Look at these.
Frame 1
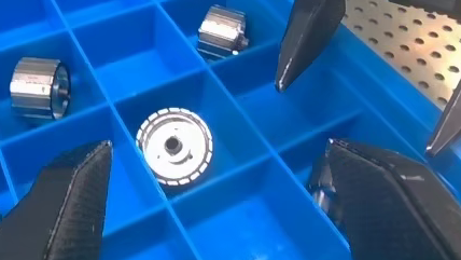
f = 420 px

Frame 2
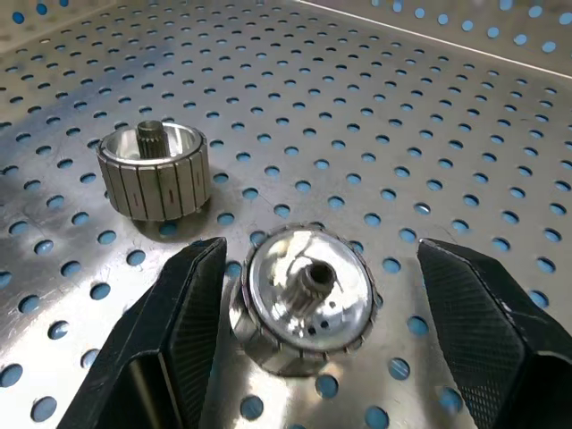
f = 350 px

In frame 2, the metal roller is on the left.
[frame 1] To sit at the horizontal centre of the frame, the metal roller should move right.
